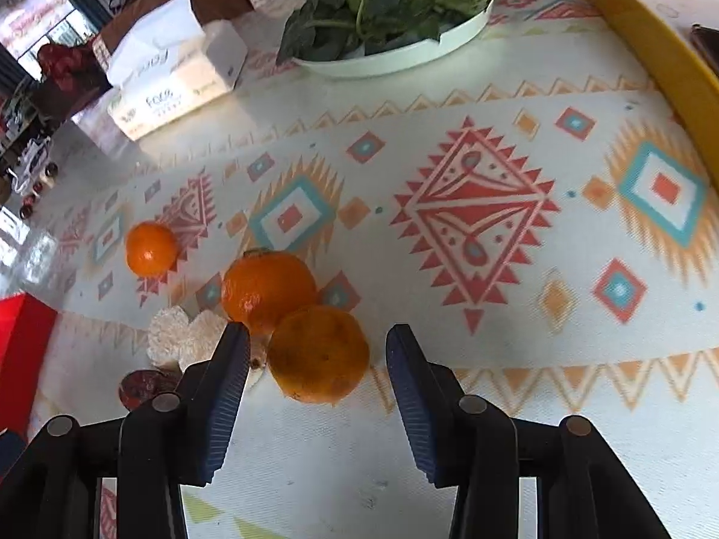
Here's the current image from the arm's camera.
The span of the orange at (316, 348) from edge to edge is 33 millimetres.
Between the orange at (316, 348) and the tissue box at (205, 71), the one lying at greater depth is the tissue box.
